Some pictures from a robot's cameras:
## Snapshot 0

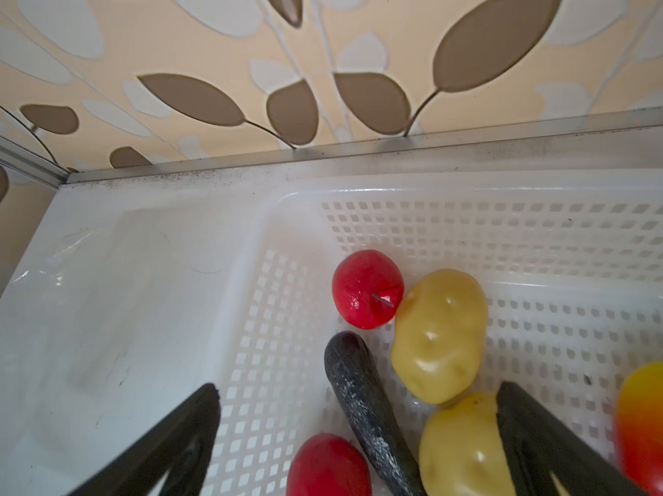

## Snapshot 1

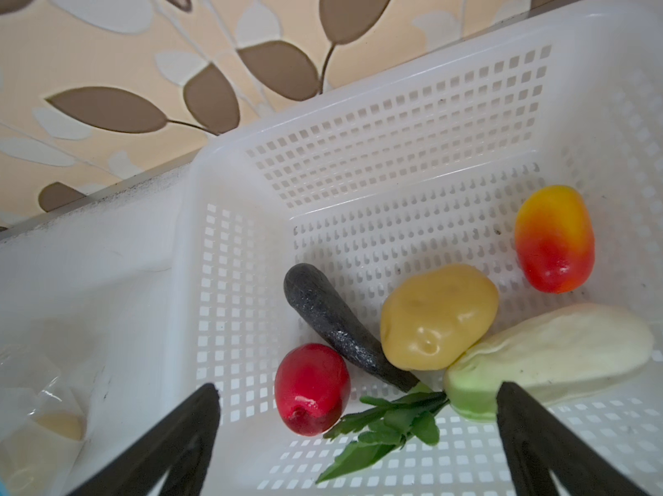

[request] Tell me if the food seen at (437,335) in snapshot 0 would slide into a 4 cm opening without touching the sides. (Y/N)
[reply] N
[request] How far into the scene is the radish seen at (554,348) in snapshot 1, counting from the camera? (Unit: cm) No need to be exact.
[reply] The camera sees the radish seen at (554,348) in snapshot 1 at a depth of 18 cm.
